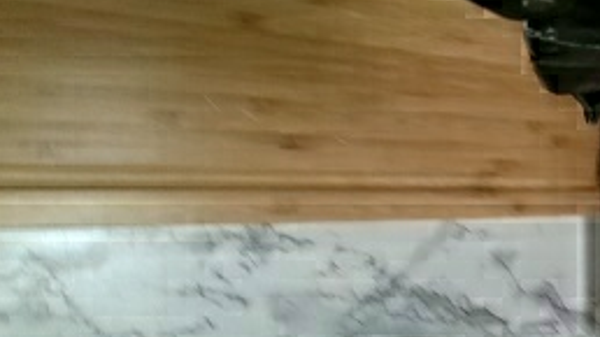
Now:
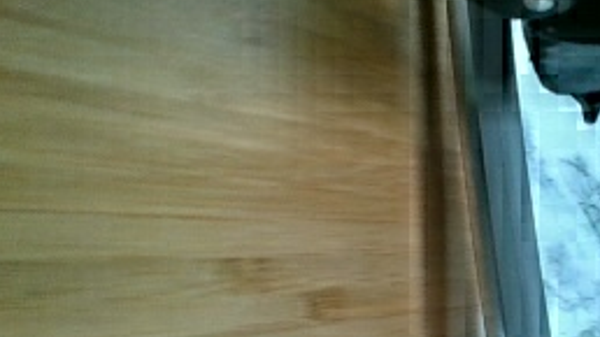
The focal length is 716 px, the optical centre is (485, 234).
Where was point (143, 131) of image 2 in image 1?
[514, 73]
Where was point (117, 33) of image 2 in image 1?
[509, 41]
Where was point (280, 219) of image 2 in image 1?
[552, 105]
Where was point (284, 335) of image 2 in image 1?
[549, 147]
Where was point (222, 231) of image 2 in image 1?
[533, 108]
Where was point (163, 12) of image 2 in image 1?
[523, 31]
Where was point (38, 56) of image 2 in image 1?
[489, 51]
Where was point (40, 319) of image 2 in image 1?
[484, 130]
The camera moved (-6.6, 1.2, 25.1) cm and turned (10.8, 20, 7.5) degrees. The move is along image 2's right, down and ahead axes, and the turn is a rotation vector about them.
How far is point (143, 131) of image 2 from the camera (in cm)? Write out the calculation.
Same point in image 1: (514, 73)
Lens distortion: small
Without the rotation = (514, 73) rotated by (-10.8, -20, -7.5) degrees = (246, 221)
Parallax in x = 246 - 143 = 103 px
Pixels from centre = 246 - 485 = -239 px
Depth = (focal length * move right - pixels from centre * move ahead) / parallax = (716 * (-6.6) - (-239) * 25.1) / 103 = (-4725.6 - (-5998.9)) / 103 = 1273.3 / 103 = 12.4 cm
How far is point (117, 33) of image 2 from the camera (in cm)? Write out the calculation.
Same point in image 1: (509, 41)
Lens distortion: small
Without the rotation = (509, 41) rotated by (-10.8, -20, -7.5) degrees = (237, 190)
Parallax in y = 190 - 33 = 157 px
Pixels from centre = 190 - 234 = -44 px
Depth = (focal length * move down - pixels from centre * move ahead) / parallax = (716 * 1.2 - (-44) * 25.1) / 157 = (859.2 - (-1104.4)) / 157 = 1963.6 / 157 = 12.5 cm
